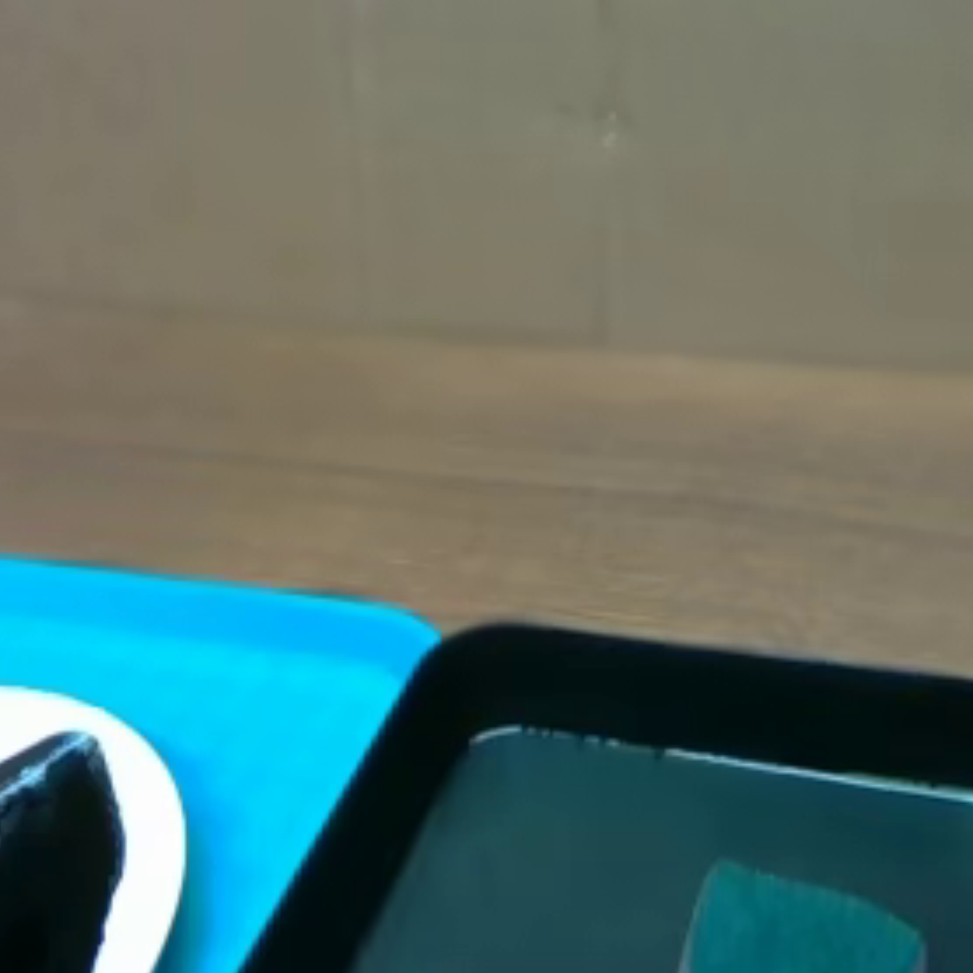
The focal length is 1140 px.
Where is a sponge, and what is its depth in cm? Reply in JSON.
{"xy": [810, 943], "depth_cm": 26.3}
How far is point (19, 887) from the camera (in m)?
0.08
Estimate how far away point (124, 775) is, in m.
0.32
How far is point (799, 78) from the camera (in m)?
0.58
